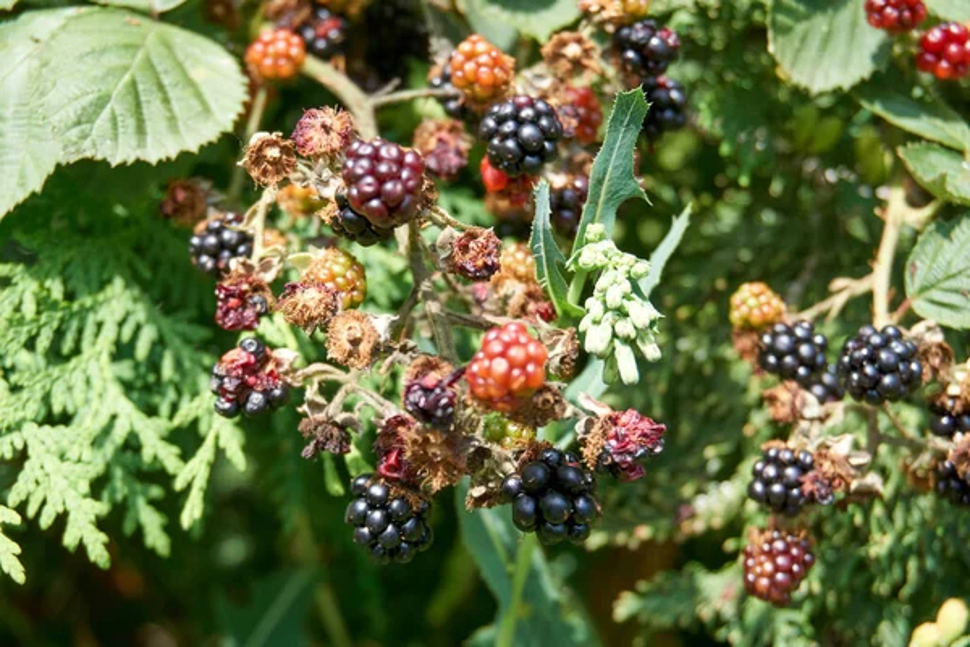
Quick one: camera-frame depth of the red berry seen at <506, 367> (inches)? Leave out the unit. 12.5
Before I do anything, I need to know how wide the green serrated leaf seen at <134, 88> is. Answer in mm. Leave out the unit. 52
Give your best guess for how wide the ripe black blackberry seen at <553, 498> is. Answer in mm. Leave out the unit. 18
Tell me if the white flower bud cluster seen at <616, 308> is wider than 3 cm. no
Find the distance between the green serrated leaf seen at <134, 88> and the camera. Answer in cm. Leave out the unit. 40.7
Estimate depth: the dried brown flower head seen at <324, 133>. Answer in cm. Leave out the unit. 34.8
